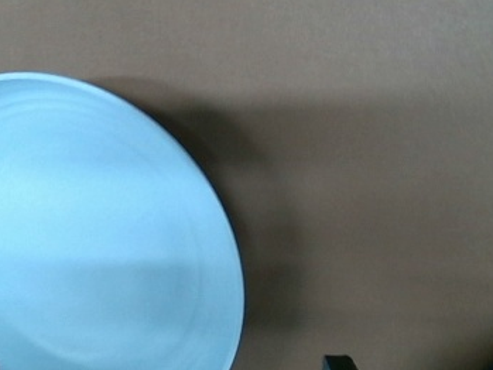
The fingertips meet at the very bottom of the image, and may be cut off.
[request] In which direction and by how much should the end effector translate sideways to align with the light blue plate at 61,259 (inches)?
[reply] 2.4 in to the left
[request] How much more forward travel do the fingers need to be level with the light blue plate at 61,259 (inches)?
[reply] 5.0 in
